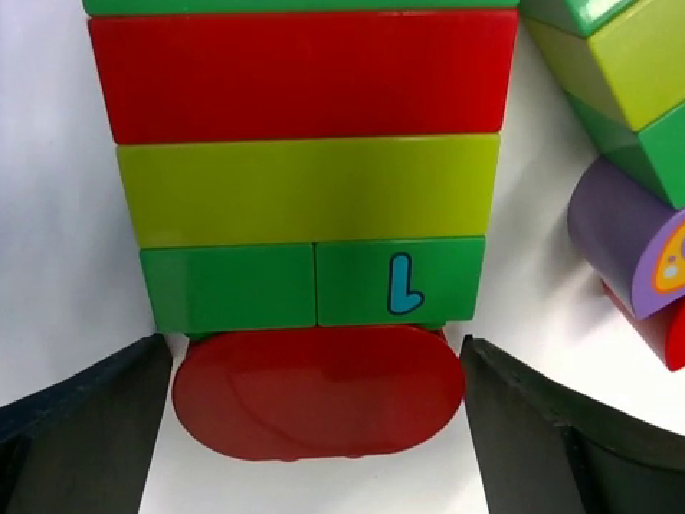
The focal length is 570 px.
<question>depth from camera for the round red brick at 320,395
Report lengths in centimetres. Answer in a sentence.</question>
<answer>Relative to the camera, the round red brick at 320,395 sits at a depth of 12.0 centimetres.</answer>
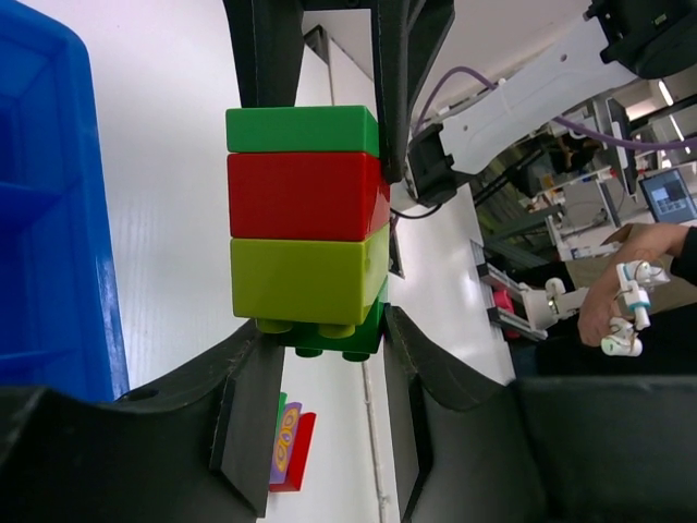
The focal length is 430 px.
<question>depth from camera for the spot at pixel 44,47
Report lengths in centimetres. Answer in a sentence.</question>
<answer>Relative to the camera, the spot at pixel 44,47 sits at a depth of 23.2 centimetres.</answer>
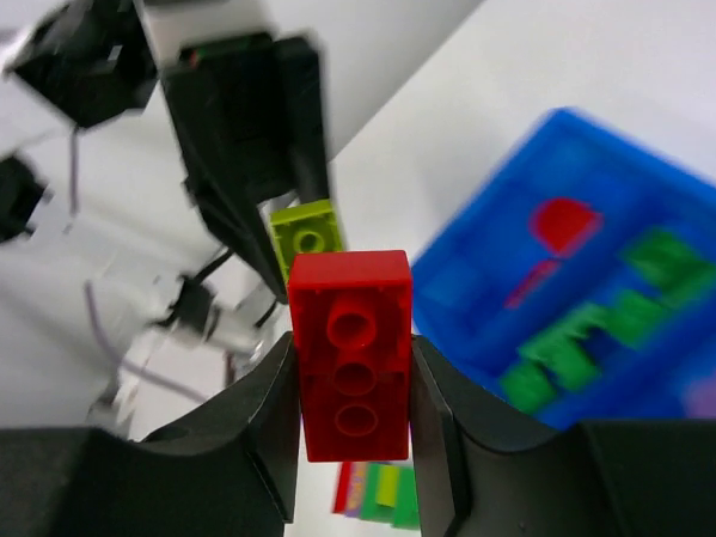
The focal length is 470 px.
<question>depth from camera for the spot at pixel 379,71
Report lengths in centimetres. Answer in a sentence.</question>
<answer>Relative to the camera, the spot at pixel 379,71 sits at a depth of 79.8 centimetres.</answer>
